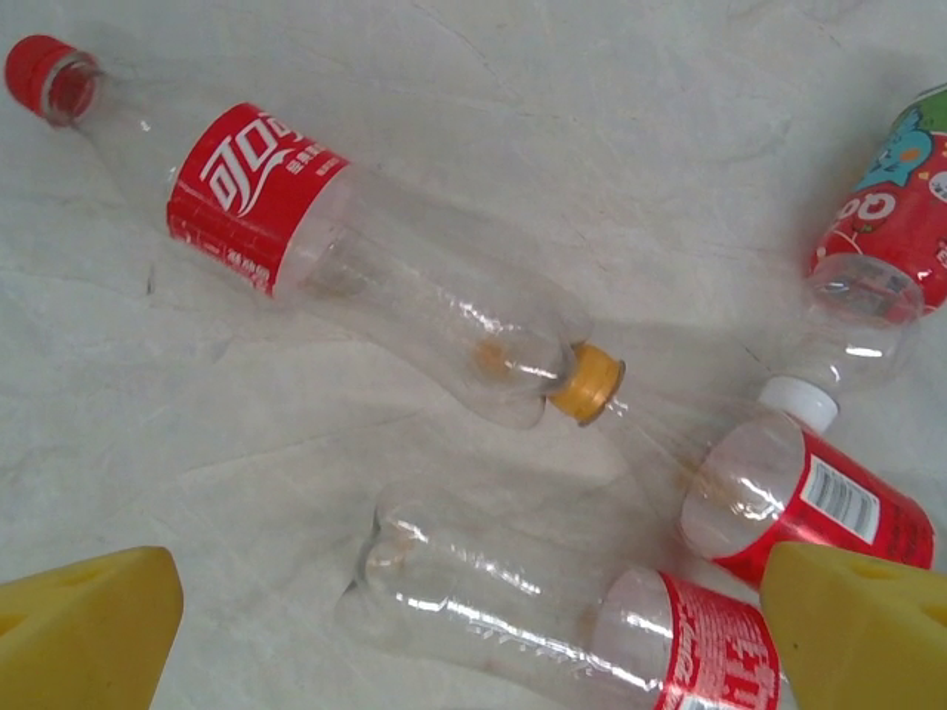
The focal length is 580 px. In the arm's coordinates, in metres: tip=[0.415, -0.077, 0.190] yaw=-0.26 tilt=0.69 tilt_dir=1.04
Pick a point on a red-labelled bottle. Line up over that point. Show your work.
Red-labelled bottle: at (592, 629)
Going straight down, the gripper lands at: (393, 519)
Error right in the image ≈ 0.075 m
Error up in the image ≈ -0.042 m
Image right, in the arm's axes = (cos(yaw), sin(yaw)) = (cos(-0.26), sin(-0.26)) = (0.966, -0.257)
Image up, in the arm's axes = (-sin(yaw), cos(yaw)) = (0.257, 0.966)
Move = error right · image right + error up · image up = 0.075 · (0.966, -0.257) + (-0.042) · (0.257, 0.966) = (0.062, -0.060) m
Target = tip + move = (0.415, -0.077) + (0.062, -0.060) = (0.477, -0.137) m
Distance to move = √(0.062² + (-0.060)²) = 0.086 m
Lined up already (within 0.02 m)? 0.086 ≥ 0.02, so no
